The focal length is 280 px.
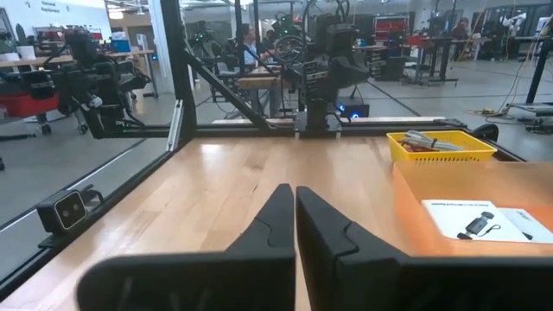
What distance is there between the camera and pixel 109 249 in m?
0.36

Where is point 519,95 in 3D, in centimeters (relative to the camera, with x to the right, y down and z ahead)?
(334.4, -81.9, 384.4)

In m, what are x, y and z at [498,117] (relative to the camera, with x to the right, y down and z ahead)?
(2.757, -0.459, 3.465)

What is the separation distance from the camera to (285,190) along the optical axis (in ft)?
0.31

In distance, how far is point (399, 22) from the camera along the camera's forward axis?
433.8cm

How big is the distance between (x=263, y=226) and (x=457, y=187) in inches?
17.47

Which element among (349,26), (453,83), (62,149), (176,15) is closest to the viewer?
(349,26)

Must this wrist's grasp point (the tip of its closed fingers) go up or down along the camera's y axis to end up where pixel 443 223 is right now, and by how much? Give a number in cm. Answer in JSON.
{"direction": "down", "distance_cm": 6.5}

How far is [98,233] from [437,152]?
542 millimetres

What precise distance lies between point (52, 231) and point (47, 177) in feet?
8.51

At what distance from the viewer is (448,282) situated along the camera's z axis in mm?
38

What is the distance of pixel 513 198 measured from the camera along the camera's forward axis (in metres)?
0.41

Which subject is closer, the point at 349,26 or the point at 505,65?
the point at 349,26

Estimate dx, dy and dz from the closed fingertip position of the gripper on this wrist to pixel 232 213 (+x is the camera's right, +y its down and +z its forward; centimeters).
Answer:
(-7.9, 7.1, 32.0)

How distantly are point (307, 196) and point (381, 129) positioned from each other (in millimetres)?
700

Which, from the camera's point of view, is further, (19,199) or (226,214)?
(19,199)

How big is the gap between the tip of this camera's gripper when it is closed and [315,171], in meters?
0.45

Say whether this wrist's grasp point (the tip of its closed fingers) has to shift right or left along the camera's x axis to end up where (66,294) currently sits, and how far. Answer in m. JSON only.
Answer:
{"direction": "left", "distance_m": 0.234}

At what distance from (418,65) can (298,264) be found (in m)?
5.08

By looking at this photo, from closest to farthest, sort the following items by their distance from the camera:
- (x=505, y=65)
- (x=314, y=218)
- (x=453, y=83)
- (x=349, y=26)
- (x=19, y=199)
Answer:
1. (x=314, y=218)
2. (x=349, y=26)
3. (x=19, y=199)
4. (x=505, y=65)
5. (x=453, y=83)

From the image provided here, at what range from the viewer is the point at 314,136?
0.74 meters

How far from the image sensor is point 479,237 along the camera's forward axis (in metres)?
0.32

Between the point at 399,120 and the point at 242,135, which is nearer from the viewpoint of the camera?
the point at 242,135

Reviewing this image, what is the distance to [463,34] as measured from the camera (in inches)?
169.04

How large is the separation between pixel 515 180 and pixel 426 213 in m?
0.23

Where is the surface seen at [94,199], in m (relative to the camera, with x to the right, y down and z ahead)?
(-0.297, 0.073, 0.456)

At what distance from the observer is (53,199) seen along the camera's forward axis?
0.38m
